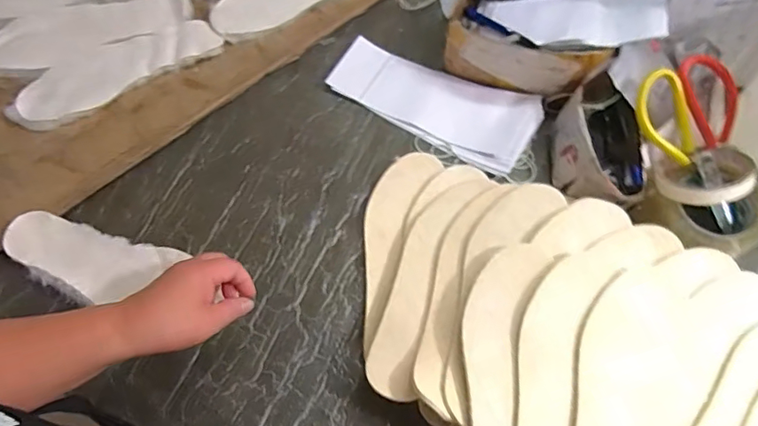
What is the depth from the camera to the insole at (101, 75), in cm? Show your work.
Opposite edges: (8, 117), (211, 29)
Real size across the view ≈ 29.2 cm
Apparent size = √((211 − 8)² + (117 − 29)²) = 221 px
Focal length ≈ 520 px
Depth = focal length × real size / apparent size = 520 × 29.2 / 221 = 68.7 cm
